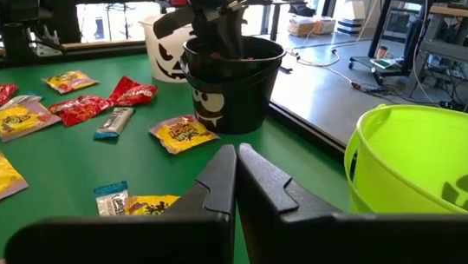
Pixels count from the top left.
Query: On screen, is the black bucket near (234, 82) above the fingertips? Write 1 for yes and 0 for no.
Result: 1.
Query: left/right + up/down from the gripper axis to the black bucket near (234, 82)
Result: In the gripper's own frame, pointing the fingers straight at the black bucket near (234, 82) calls for a shift of 1.7 cm right and 3.8 cm down.
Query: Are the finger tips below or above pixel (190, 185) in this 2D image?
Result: The finger tips appear above pixel (190, 185) in the 2D image.
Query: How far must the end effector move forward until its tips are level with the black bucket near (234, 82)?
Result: The fingertips would come level with the black bucket near (234, 82) after a forward move of 25.1 cm.
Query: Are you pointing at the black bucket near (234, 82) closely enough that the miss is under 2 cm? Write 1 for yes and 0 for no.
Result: 0
